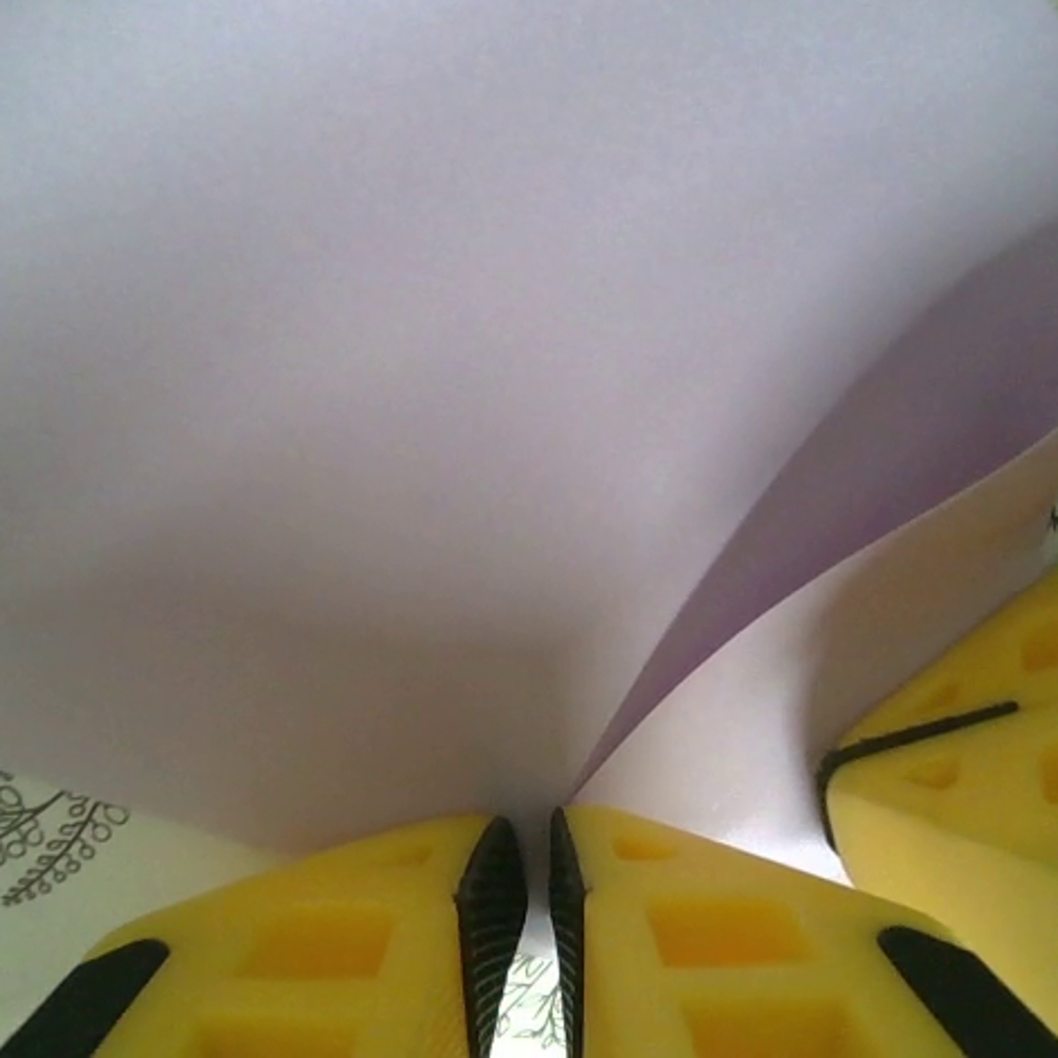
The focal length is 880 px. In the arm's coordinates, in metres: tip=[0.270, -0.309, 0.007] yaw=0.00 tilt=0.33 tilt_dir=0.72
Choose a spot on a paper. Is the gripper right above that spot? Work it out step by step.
Paper: pixel (317, 389)
Going straight down, the gripper lands at: (518, 840)
Offset right in the picture ≈ -0.018 m
Offset up in the picture ≈ 0.049 m
Picture right, in the arm's axes = (cos(yaw), sin(yaw)) = (cos(0.00), sin(0.00)) = (1.000, 0.000)
Picture up, in the arm's axes = (-sin(yaw), cos(yaw)) = (0.000, 1.000)
Move = offset right · picture right + offset up · picture up = -0.018 · (1.000, 0.000) + 0.049 · (0.000, 1.000) = (-0.018, 0.049) m
Goal = tip + move = (0.270, -0.309) + (-0.018, 0.049) = (0.252, -0.260) m
Distance to move = √((-0.018)² + 0.049²) = 0.052 m
Lined up (within 0.02 m)? 0.052 ≥ 0.02, so no
